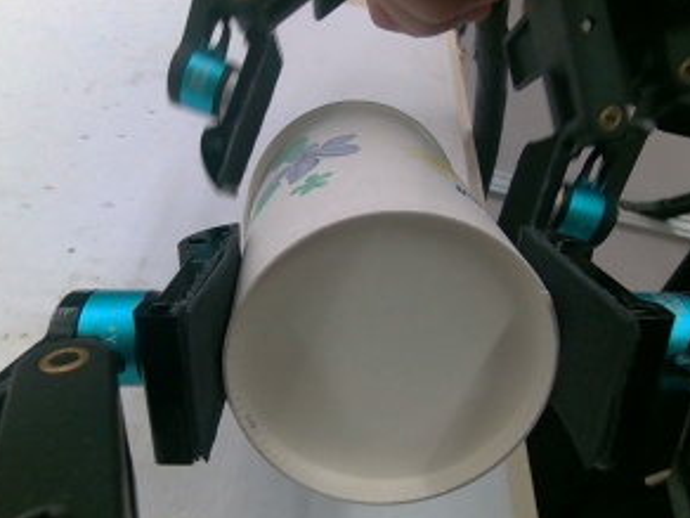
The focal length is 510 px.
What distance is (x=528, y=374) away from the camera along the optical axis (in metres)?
0.084

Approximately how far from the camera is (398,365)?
0.271ft

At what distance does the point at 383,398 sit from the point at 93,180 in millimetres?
233

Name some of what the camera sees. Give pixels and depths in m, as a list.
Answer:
- cup (388, 329): 0.081 m

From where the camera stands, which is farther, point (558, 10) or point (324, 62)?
point (324, 62)

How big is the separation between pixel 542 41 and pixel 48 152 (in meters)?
0.250

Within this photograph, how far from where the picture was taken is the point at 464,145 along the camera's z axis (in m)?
0.338

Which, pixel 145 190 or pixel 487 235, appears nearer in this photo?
pixel 487 235

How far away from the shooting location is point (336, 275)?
0.078m

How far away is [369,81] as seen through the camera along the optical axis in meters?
0.368

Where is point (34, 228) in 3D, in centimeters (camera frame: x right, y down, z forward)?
(-14.7, -1.5, 23.8)

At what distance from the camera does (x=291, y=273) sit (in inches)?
3.07

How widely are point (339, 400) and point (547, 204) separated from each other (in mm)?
81

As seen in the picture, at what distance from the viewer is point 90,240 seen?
0.783ft

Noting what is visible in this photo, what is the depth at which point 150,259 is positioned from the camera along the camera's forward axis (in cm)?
23.8

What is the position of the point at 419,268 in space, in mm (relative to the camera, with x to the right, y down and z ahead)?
(11, 1, 78)

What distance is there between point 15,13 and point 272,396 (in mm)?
396

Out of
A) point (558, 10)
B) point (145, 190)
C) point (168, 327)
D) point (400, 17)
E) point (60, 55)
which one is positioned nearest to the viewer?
point (168, 327)
